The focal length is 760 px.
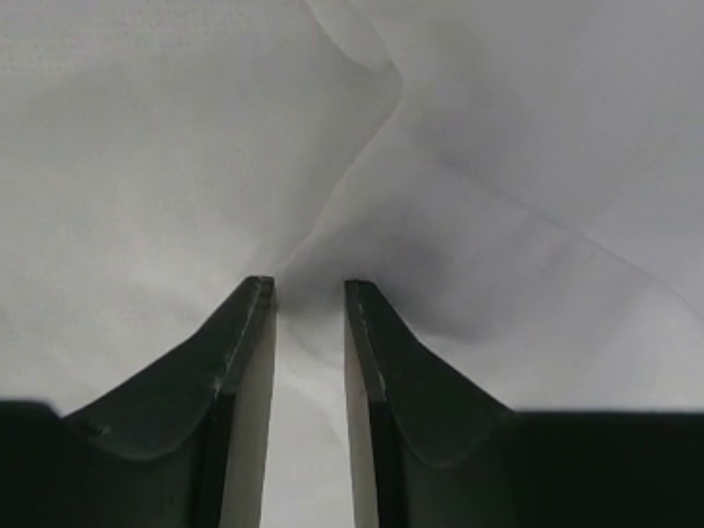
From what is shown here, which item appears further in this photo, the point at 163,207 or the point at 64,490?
the point at 163,207

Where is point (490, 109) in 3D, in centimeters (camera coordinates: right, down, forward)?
(2.7, -3.0, 14.7)

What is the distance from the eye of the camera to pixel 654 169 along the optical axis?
6.16 inches

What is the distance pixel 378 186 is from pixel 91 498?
4.62 inches

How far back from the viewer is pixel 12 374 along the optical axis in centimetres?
18.8

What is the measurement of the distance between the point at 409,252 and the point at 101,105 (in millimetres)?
72

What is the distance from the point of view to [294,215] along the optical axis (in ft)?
0.527

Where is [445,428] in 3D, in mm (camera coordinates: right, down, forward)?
(9, 17, 79)

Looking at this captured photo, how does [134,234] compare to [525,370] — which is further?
[525,370]

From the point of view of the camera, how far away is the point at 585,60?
14.1cm

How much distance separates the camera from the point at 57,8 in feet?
0.431

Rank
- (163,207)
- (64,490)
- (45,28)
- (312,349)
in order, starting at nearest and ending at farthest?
(64,490), (45,28), (163,207), (312,349)

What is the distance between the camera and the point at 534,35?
0.452 feet

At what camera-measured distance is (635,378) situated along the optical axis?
0.193 meters

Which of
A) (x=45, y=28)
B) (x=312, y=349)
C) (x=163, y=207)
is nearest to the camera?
(x=45, y=28)

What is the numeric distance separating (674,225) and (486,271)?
4.1 centimetres

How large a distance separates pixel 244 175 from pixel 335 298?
38 mm

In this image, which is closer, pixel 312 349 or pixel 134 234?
pixel 134 234

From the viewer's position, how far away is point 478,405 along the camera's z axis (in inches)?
3.43

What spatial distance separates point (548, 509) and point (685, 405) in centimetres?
18.3

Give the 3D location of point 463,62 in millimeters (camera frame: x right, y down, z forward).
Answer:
(21, -38, 141)

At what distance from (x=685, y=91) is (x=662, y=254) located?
0.039 m

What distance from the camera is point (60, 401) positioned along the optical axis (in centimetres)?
19.4
